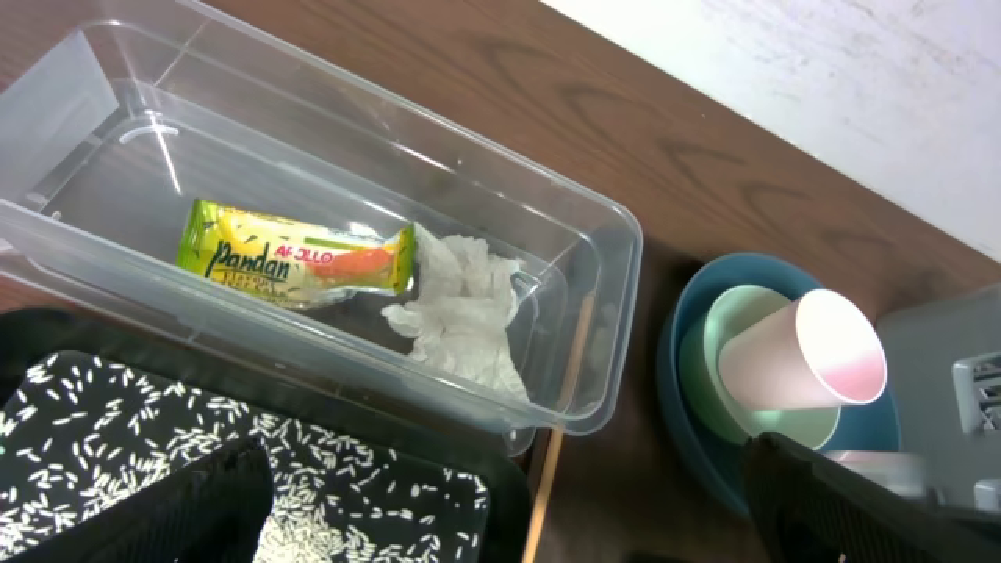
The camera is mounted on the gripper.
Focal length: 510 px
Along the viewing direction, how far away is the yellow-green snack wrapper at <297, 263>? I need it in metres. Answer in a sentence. The camera sees the yellow-green snack wrapper at <297, 263> at a depth of 0.304 metres.
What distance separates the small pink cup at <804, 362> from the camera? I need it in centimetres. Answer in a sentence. The small pink cup at <804, 362> lies at roughly 31.9 centimetres from the camera.
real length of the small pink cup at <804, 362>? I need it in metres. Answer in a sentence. Tip to tip, the small pink cup at <804, 362> measures about 0.105 metres.
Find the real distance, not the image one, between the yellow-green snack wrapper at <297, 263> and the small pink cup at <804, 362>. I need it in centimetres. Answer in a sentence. The distance from the yellow-green snack wrapper at <297, 263> to the small pink cup at <804, 362> is 32.1 centimetres.
